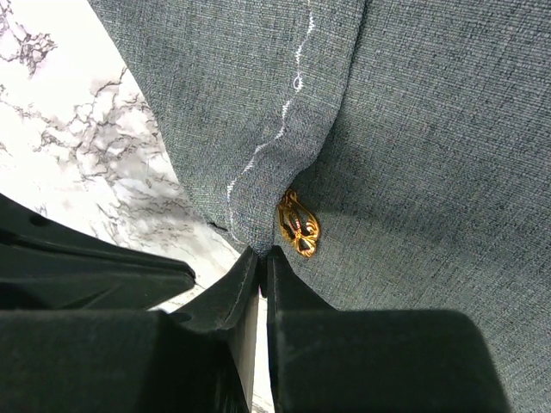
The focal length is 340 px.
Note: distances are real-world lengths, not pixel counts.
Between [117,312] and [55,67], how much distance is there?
29.3cm

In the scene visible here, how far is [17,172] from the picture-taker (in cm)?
38.8

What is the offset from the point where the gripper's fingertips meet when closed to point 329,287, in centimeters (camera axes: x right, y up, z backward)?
(3.5, -2.5, -4.0)

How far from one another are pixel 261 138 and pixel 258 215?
3.7 cm

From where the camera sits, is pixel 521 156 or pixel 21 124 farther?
pixel 21 124

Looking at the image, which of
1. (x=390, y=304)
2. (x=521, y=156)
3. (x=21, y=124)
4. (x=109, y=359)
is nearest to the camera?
(x=109, y=359)

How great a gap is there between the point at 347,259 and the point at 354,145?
6.0 centimetres

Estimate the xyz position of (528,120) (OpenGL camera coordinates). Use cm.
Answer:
(8.2, 2.9, -10.9)

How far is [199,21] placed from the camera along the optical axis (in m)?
0.149

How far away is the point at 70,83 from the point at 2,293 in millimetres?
168

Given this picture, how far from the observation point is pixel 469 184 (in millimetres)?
127

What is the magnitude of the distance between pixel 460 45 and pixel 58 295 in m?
0.204

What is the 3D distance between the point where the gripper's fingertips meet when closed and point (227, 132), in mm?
61

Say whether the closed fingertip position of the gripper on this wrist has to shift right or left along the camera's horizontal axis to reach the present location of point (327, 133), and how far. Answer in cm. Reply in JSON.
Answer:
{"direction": "right", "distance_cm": 2.8}

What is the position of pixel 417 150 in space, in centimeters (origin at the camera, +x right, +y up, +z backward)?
(5.5, 2.3, -13.2)

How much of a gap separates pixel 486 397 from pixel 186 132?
0.532ft

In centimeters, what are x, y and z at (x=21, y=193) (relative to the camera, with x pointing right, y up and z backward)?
(-31.5, 1.9, -41.0)

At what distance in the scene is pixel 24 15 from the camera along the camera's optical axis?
9.79 inches

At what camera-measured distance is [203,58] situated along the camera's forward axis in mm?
155

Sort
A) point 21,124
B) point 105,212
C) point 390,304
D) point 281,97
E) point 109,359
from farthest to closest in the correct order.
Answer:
1. point 21,124
2. point 105,212
3. point 390,304
4. point 281,97
5. point 109,359

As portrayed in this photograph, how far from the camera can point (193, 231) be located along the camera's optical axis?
0.243 meters

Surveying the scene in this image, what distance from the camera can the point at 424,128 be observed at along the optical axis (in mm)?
127

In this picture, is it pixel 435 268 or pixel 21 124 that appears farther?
pixel 21 124

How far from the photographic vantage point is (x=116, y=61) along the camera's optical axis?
0.701ft

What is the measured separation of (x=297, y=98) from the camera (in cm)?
14.5

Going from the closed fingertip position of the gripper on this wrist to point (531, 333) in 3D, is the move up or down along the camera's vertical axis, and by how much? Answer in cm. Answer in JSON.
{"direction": "down", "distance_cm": 3.2}

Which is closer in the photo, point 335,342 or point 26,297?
point 335,342
